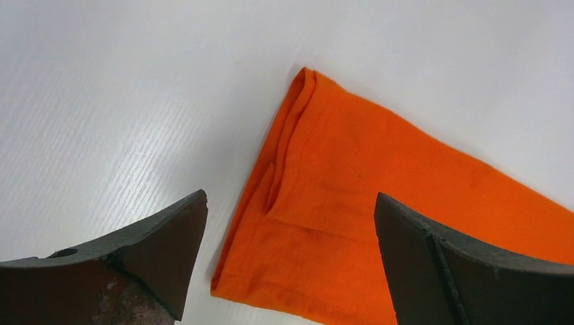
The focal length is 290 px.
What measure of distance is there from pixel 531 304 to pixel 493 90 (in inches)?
12.55

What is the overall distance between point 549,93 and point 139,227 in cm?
42.8

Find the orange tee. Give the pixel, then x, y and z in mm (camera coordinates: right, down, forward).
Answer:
(348, 176), at (49, 10, 254)

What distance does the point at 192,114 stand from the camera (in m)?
0.217

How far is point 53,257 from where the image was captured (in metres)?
0.071

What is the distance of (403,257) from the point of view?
0.111 metres

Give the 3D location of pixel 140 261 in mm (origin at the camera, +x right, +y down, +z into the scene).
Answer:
(-44, 28, 83)

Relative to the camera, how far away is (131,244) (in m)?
0.081

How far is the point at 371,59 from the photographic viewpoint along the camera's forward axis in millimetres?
259

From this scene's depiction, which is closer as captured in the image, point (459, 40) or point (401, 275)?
point (401, 275)

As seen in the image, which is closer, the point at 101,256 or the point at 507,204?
the point at 101,256

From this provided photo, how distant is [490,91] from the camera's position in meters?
0.303

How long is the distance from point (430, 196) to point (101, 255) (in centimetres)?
27.8

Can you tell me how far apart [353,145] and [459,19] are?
6.79 inches

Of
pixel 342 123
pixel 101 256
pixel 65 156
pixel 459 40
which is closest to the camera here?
pixel 101 256

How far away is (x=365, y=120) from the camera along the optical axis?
0.255 m

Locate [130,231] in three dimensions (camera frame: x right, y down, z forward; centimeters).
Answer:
(-5.2, 2.1, 9.2)

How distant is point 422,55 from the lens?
0.275 meters
